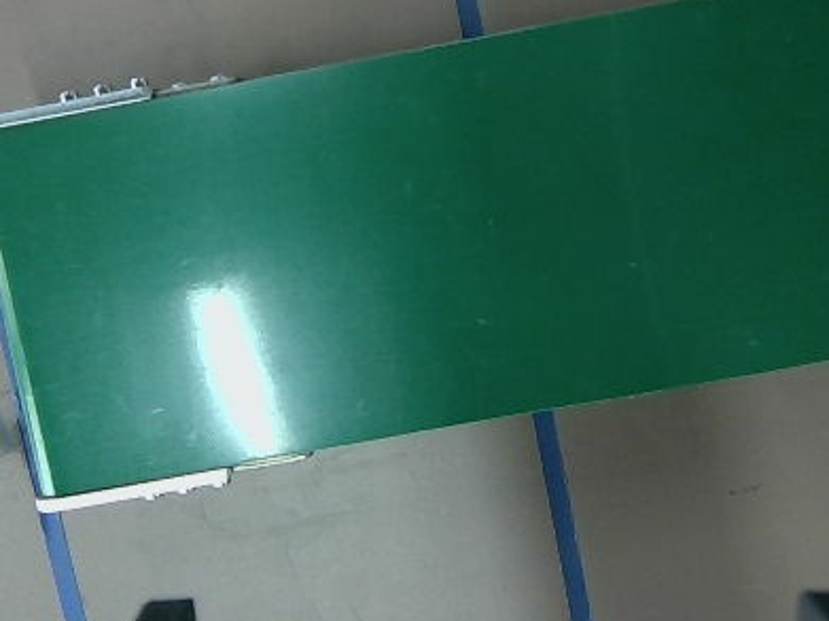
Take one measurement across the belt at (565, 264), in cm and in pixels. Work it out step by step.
Real size ≈ 14.8 cm
Opposite edges: (524, 31), (589, 400)
Size in pixels = √((589 - 524)² + (400 - 31)²) = 375 px
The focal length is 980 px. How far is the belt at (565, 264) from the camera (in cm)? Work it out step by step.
Depth = focal length × real size / size in pixels = 980 × 14.8 / 375 = 38.7 cm
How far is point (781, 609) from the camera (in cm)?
47.1
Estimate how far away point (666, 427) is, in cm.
46.4
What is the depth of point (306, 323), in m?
0.393
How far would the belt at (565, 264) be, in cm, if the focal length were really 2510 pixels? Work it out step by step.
Depth = focal length × real size / size in pixels = 2510 × 14.8 / 375 = 99.1 cm
